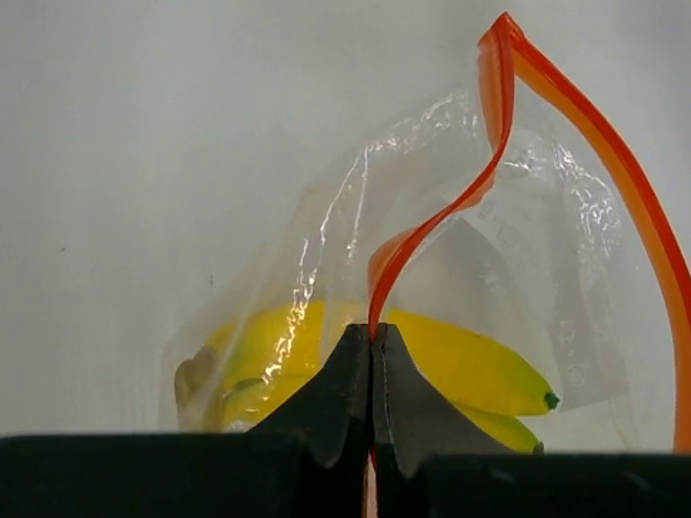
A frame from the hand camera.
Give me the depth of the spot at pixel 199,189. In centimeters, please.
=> 35 centimeters from the camera.
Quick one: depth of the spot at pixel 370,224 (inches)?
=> The depth is 14 inches.
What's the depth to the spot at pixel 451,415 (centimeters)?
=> It's 9 centimeters away.
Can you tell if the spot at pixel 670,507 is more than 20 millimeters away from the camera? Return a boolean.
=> True
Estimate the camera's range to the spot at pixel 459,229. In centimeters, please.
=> Maybe 36 centimeters.
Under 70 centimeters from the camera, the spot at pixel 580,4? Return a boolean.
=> True
